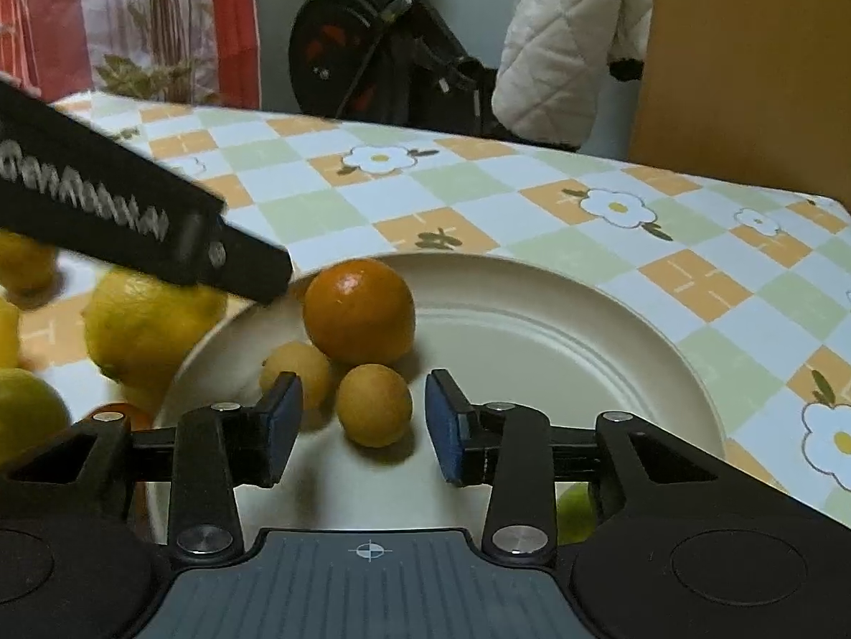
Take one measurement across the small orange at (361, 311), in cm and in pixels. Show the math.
Real span ≈ 4.3 cm
Endpoints: (303, 313), (415, 311)
Span in the image = sqrt((415 - 303)^2 + (313 - 311)^2) = 112 px
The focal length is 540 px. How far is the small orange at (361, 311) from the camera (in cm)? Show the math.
Distance from the camera = focal length * real span / span in the image = 540 * 4.3 / 112 = 20.7 cm
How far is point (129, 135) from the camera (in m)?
0.468
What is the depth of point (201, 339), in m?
0.202
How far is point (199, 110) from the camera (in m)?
0.522
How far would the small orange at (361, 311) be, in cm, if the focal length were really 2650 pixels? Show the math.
Distance from the camera = focal length * real span / span in the image = 2650 * 4.3 / 112 = 101.7 cm
